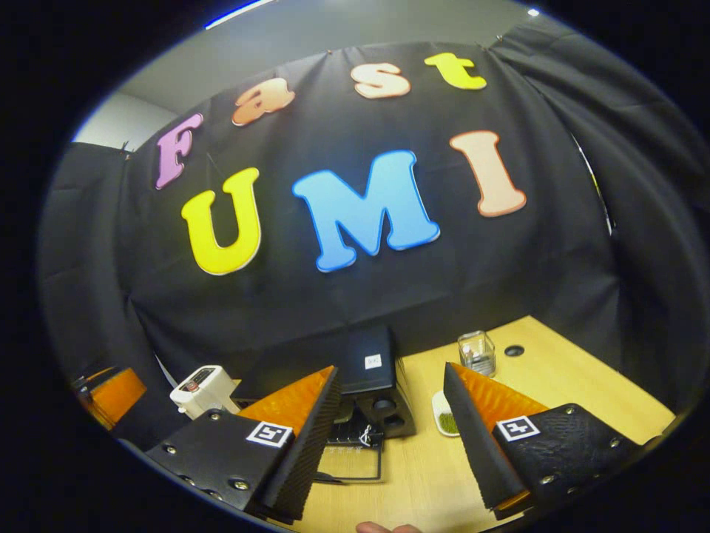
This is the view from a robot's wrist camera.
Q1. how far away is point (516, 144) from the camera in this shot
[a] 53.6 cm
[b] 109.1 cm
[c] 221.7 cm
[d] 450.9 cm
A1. a

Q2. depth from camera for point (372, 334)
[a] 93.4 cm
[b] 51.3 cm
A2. b

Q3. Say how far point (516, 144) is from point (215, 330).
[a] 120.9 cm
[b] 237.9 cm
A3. a

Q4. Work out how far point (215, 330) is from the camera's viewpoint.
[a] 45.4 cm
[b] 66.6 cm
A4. b

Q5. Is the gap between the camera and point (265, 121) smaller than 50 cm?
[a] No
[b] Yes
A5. a

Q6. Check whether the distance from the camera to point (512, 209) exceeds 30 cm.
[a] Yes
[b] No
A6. a

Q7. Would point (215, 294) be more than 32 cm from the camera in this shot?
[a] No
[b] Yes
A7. b

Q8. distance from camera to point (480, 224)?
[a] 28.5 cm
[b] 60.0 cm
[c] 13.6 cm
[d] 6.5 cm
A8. b

